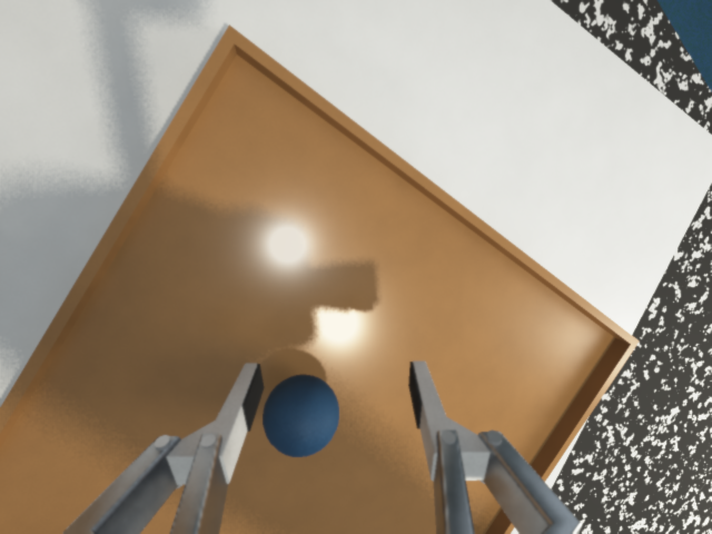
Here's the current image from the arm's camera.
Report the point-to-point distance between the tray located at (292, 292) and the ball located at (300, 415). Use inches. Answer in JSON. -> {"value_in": 2.5}
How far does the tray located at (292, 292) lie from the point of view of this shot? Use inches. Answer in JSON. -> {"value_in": 7.2}
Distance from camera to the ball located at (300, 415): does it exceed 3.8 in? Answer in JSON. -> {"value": true}
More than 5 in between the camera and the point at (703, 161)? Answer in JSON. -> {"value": true}
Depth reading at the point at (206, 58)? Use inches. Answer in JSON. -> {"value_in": 6.2}
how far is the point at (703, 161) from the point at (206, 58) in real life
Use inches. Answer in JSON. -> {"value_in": 12.9}
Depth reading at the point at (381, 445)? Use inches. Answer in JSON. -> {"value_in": 8.5}
